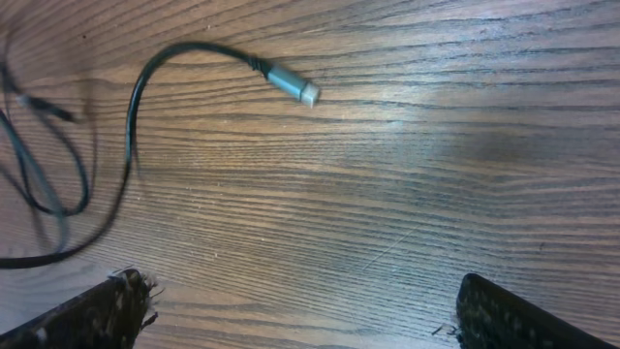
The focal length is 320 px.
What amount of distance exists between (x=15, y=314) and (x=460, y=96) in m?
0.51

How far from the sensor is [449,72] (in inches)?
5.45

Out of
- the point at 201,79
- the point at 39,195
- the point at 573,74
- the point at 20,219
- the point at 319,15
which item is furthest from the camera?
the point at 20,219

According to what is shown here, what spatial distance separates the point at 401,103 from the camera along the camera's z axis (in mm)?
149

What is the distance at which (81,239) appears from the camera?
0.28 metres

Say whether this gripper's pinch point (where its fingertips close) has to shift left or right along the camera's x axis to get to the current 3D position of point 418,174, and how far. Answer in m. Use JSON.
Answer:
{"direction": "right", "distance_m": 0.054}

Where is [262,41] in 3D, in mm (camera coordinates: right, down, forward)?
(-25, -73, 173)

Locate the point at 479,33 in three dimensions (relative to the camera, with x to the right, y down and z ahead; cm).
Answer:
(7.2, -5.9, 13.1)

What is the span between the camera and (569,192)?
128 mm

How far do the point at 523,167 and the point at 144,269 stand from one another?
10.47 inches

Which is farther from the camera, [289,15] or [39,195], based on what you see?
[39,195]

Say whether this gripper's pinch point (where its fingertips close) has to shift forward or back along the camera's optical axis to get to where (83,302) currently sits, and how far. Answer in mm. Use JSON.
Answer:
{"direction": "back", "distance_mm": 25}

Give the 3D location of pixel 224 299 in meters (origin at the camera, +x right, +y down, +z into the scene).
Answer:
(-0.059, 0.089, 0.222)

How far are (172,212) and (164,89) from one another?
0.283ft

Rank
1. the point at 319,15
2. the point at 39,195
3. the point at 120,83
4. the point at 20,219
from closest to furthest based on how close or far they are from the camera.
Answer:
1. the point at 319,15
2. the point at 120,83
3. the point at 39,195
4. the point at 20,219

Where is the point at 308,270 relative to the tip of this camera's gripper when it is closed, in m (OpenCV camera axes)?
(0.001, 0.024, 0.093)

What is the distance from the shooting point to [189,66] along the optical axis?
0.20 meters

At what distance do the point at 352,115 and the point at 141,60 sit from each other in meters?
0.15

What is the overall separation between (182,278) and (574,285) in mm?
235

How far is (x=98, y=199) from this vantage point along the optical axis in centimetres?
26.1

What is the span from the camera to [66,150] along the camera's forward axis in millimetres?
268

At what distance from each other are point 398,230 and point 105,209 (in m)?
0.24

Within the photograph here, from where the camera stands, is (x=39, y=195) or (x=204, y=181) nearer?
(x=204, y=181)

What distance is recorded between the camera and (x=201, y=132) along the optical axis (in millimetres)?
202

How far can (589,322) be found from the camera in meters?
0.13

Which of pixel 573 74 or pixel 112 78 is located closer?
pixel 573 74

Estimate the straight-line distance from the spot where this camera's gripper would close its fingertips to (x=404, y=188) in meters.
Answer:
0.08
